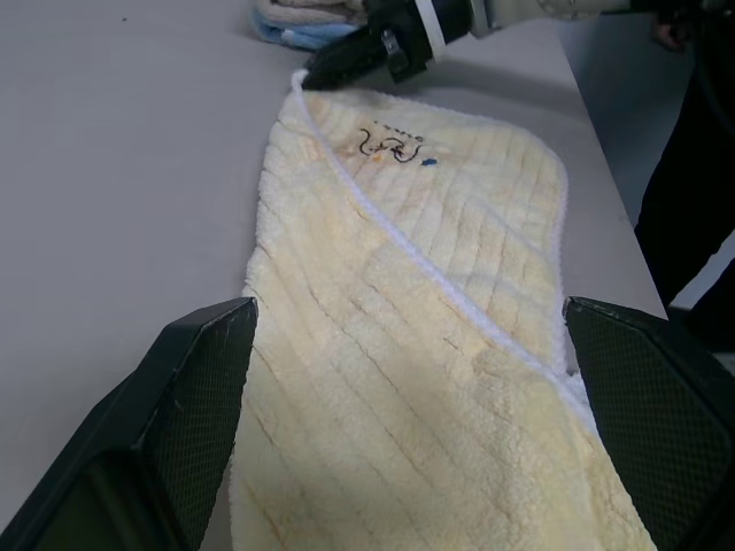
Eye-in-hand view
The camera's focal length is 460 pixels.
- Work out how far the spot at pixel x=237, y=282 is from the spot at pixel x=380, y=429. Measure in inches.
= 3.9
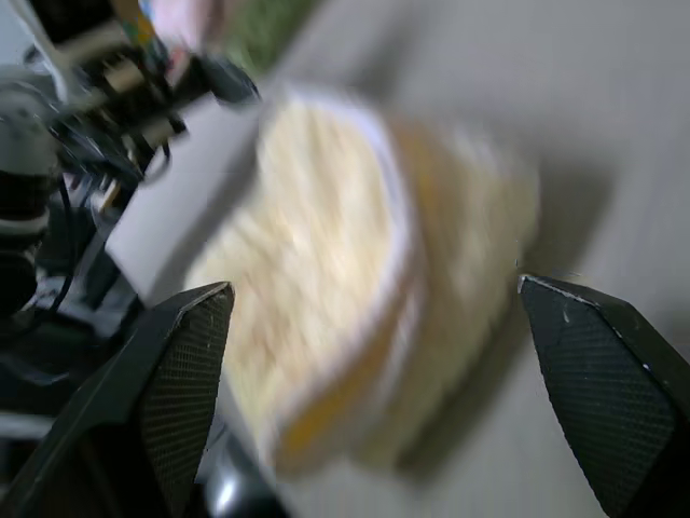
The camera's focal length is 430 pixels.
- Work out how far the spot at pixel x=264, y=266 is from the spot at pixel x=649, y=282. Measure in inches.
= 5.7
